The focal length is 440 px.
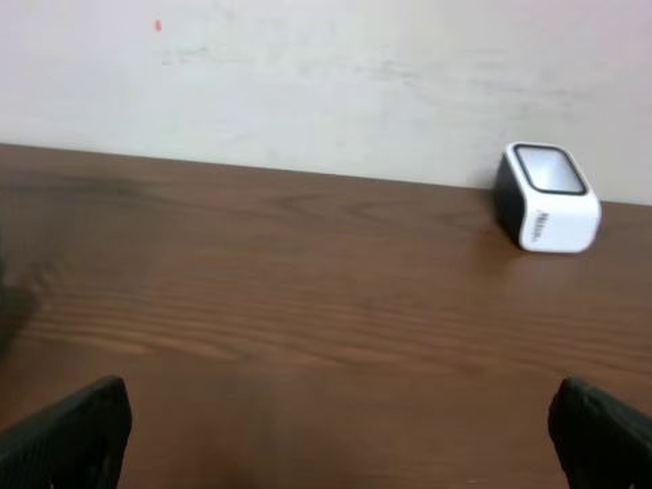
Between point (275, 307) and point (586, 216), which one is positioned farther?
point (586, 216)

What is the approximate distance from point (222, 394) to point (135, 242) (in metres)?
0.210

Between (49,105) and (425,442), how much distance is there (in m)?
0.603

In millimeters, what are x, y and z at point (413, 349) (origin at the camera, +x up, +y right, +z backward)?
(-82, 68, -343)

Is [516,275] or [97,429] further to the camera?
[516,275]

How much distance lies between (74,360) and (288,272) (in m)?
0.184

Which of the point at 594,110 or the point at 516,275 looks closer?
the point at 516,275

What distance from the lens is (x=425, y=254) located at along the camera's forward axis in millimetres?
460

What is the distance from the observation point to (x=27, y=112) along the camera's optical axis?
0.584m

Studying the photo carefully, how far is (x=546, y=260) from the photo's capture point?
1.550 feet

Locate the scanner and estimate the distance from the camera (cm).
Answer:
[548,200], 45.7 cm

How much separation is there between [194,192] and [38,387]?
0.295 metres

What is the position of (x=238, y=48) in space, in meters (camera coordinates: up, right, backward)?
(0.236, -0.105, -0.531)

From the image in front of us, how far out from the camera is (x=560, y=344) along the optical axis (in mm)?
361

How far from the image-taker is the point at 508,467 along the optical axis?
0.265 m

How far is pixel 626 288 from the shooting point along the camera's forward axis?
1.433ft

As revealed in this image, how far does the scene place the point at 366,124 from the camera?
0.574m

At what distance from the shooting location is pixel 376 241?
475mm
